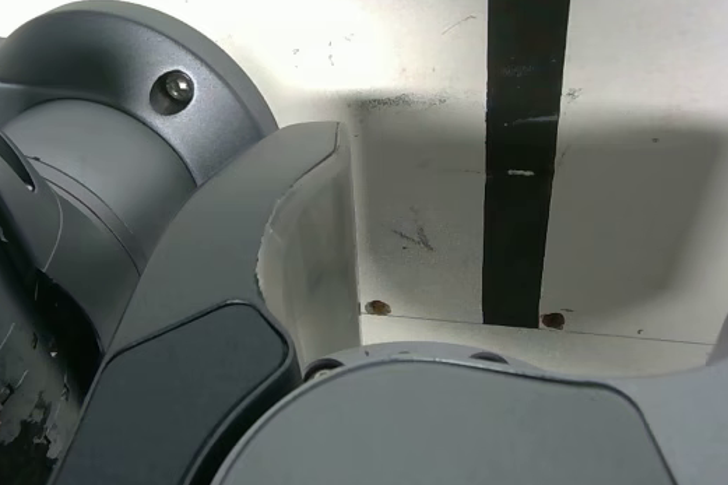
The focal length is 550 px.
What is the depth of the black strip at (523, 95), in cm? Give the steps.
Physical size: about 2.0 cm
Edges: (487, 92), (560, 99)
Size in the image = sqrt((560 - 487)^2 + (99 - 92)^2) = 73 px
Distance from the camera = focal length * physical size / size in the image = 550 * 2.0 / 73 = 15.1 cm
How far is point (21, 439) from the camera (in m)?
0.107
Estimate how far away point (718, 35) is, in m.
0.132
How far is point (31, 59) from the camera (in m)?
0.156
